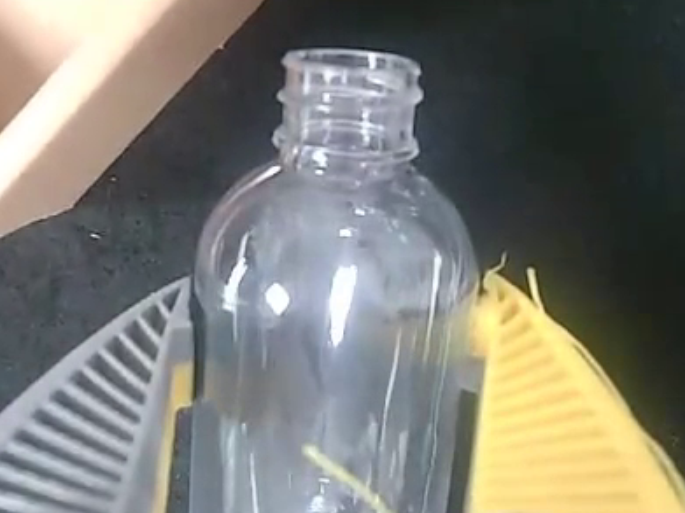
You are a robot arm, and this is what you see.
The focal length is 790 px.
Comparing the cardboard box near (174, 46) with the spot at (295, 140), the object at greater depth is the cardboard box near (174, 46).
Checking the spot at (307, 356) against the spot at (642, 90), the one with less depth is the spot at (307, 356).
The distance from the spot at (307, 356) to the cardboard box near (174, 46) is sixty-five millimetres.
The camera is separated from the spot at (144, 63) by one hundred thirty-five millimetres.
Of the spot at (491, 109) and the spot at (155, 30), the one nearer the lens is the spot at (155, 30).
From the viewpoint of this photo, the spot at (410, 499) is one hundred twenty-four millimetres away.
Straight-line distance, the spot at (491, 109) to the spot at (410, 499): eighty-six millimetres.
